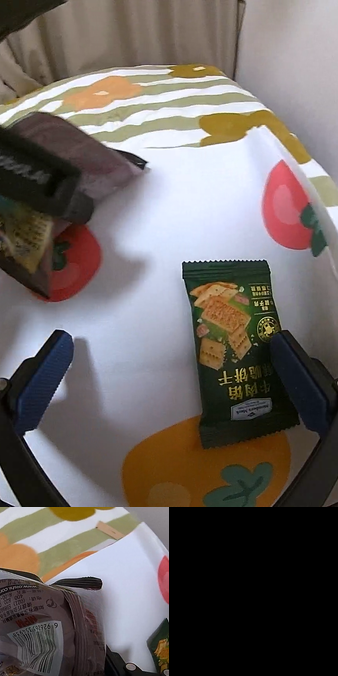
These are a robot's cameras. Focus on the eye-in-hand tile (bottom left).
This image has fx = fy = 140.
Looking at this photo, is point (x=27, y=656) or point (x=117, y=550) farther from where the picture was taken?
point (x=117, y=550)
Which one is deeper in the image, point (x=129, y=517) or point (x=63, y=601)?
point (x=129, y=517)
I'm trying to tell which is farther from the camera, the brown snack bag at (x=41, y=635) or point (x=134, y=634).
point (x=134, y=634)
